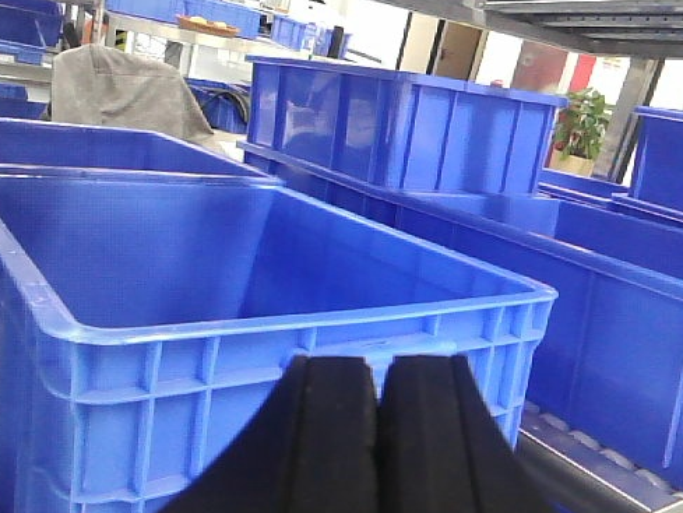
Out of the blue bin at pixel (213, 304) and point (382, 239), closest to the camera is point (382, 239).
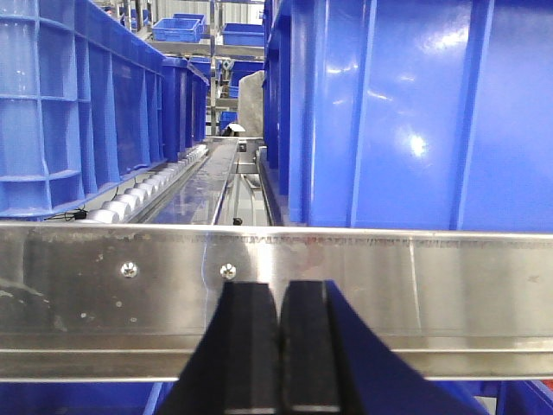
Out of the glossy blue wall at pixel (416, 111) and the roller lane at pixel (146, 195), closest to the camera is the glossy blue wall.
